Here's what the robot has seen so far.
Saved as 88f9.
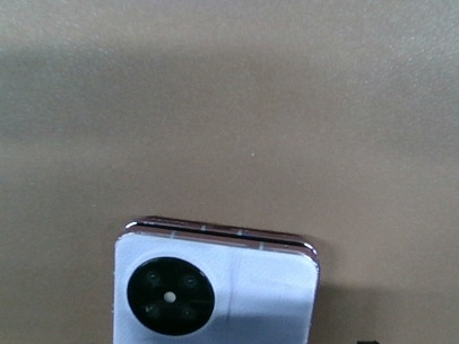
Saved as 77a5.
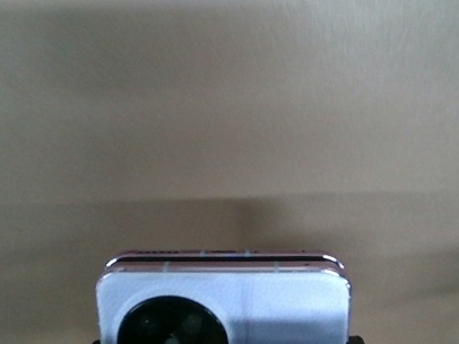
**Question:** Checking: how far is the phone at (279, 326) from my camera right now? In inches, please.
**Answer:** About 5.0 inches.

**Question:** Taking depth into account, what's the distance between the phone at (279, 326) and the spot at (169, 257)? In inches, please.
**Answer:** About 1.5 inches.

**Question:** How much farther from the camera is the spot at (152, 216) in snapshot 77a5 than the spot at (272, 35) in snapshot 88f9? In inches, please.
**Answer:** 2.1 inches.

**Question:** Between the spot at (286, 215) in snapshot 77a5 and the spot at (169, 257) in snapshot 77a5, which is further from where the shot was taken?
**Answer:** The spot at (286, 215) in snapshot 77a5.

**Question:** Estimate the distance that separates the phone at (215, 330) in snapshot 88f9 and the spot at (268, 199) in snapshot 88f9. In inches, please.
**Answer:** About 2.1 inches.

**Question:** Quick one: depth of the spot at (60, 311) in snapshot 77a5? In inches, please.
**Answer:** About 8.6 inches.

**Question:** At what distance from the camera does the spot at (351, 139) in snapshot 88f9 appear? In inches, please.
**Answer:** About 6.0 inches.

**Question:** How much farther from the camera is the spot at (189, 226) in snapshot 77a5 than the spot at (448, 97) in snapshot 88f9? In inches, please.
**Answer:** 2.2 inches.

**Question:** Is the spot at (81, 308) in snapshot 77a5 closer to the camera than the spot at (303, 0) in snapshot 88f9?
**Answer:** No.

